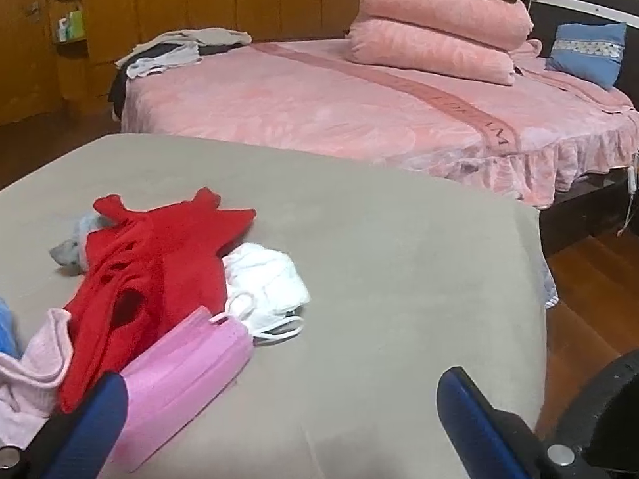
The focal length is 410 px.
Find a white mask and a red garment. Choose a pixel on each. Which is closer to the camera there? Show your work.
White mask: pixel (266, 284), depth: about 21.6 cm
Red garment: pixel (151, 271), depth: about 19.0 cm
Depths: 19.0 < 21.6
Closer to the camera: red garment
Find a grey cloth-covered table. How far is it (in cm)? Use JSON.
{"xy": [381, 271], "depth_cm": 27.6}
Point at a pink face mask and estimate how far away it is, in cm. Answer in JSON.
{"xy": [184, 376], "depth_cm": 17.4}
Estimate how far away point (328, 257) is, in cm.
29.2
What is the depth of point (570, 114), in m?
0.969
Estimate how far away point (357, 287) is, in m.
0.264
